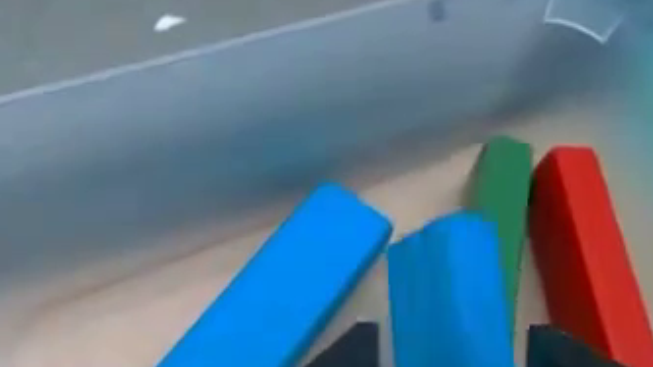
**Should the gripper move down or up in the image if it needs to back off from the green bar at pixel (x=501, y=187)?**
down

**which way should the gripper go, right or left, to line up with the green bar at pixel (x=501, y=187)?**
right

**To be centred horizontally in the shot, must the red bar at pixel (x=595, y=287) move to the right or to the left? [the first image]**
left

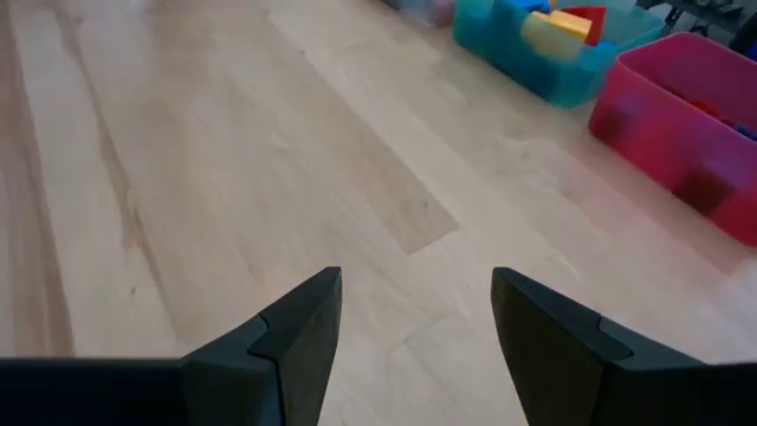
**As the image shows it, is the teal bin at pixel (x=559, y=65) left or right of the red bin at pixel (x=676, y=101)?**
left

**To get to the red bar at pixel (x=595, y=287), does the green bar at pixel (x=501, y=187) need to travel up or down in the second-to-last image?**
down

